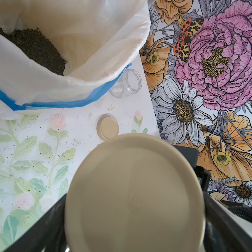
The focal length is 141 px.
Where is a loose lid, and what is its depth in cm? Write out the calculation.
Position in the image: (107, 127)
Endpoints: (96, 131), (117, 122)
Size in the image = sqrt((117 - 96)^2 + (131 - 122)^2) = 23 px
Physical size ≈ 8.5 cm
Depth = focal length * physical size / size in the image = 141 * 8.5 / 23 = 52.1 cm
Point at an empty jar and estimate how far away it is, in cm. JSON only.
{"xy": [126, 86], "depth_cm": 48.5}
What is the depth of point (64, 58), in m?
0.412
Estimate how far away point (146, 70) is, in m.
0.771
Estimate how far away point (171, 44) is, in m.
0.652
